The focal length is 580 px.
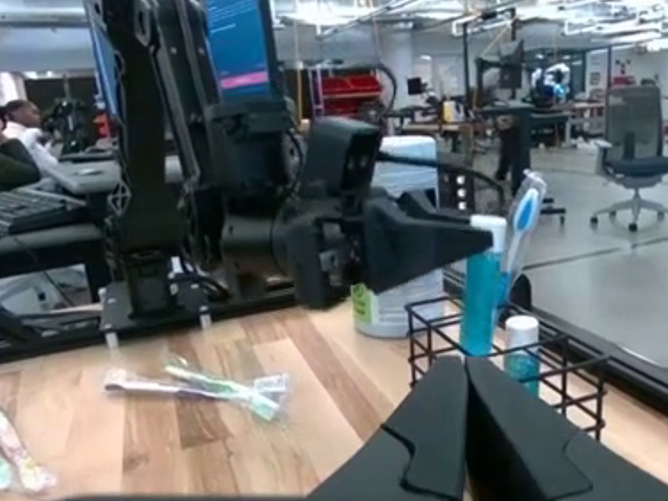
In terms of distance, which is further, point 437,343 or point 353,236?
point 437,343

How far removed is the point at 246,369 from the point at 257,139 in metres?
0.27

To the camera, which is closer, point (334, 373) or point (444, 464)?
point (444, 464)

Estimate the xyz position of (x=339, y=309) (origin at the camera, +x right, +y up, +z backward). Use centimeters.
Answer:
(0.9, -7.6, -74.8)

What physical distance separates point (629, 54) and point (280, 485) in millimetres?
5920

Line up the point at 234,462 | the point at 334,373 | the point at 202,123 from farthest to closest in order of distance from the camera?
the point at 334,373
the point at 202,123
the point at 234,462

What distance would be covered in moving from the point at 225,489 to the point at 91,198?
2.831 feet

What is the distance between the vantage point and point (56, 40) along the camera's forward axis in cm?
512.9

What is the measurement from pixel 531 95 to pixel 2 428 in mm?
4775

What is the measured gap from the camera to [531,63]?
4.76 metres

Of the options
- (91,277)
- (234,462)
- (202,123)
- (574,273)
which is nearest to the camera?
(234,462)

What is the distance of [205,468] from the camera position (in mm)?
437

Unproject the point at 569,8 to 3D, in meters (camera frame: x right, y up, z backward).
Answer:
(2.157, 2.225, -5.129)

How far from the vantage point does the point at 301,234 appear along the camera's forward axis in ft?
1.09

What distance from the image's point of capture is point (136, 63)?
57.7 cm

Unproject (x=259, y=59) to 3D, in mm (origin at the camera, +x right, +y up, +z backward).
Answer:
(-126, 331, -1044)

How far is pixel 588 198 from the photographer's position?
16.429ft

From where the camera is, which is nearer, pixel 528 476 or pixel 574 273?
pixel 528 476

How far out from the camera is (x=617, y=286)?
3.04 meters

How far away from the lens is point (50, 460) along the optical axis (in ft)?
1.55

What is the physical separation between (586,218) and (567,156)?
1.31m

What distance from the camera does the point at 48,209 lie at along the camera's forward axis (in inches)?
44.24

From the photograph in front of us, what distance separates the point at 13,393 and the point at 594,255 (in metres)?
3.62
